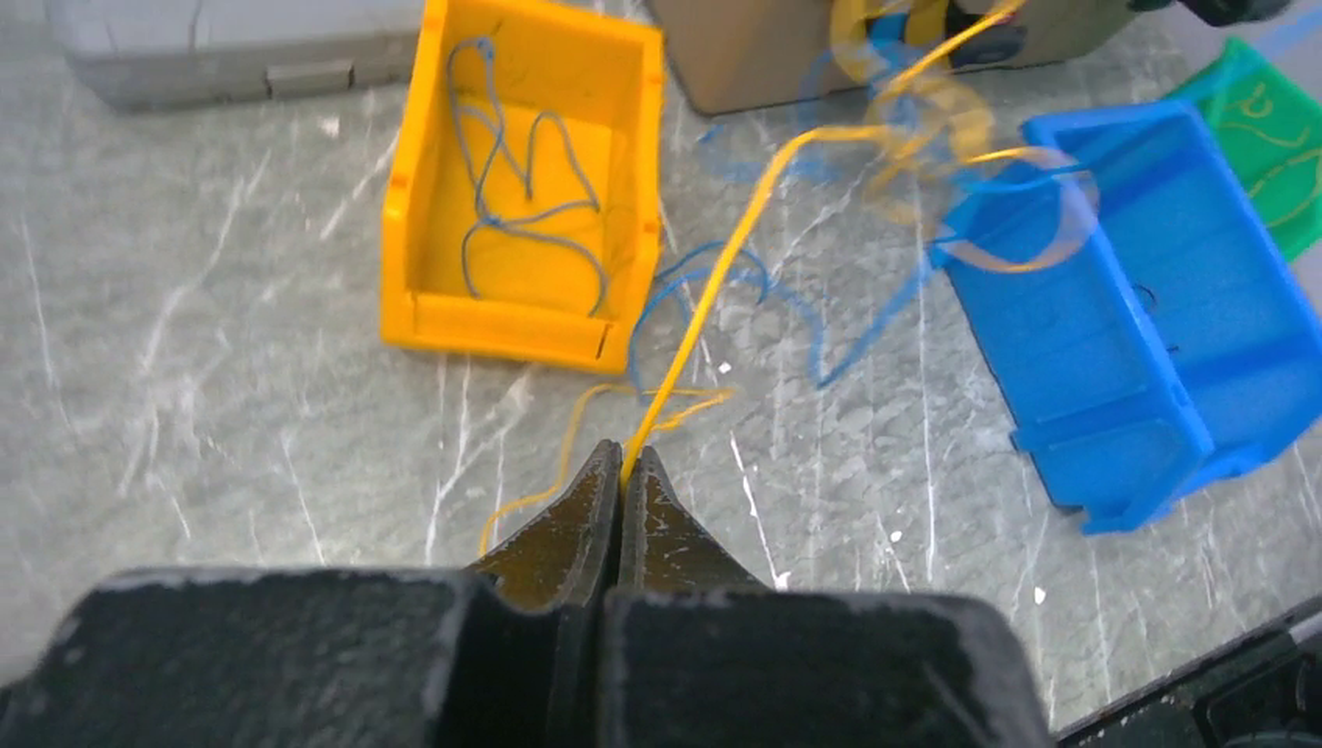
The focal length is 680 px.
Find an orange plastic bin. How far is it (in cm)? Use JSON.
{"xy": [576, 66], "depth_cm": 37.1}
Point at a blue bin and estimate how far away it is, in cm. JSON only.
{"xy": [1149, 343], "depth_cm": 35.0}
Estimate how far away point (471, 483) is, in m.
0.34
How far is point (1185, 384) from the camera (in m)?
0.46
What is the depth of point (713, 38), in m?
0.39
